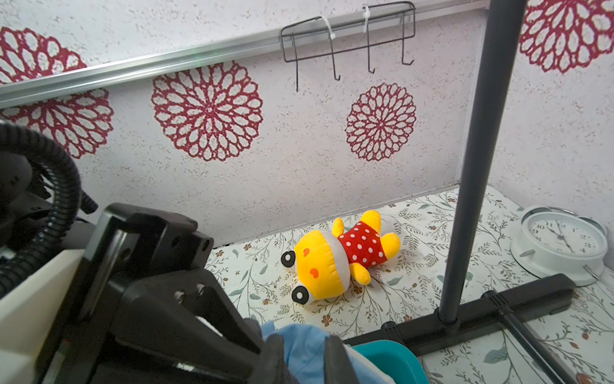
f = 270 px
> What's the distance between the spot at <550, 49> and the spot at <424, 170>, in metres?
It comes to 0.313 metres.
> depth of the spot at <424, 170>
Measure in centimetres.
70.4 centimetres or so.
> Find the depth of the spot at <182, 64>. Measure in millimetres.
Around 465 millimetres.
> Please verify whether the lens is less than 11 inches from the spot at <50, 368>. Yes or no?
yes
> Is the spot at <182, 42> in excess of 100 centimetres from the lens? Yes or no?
no
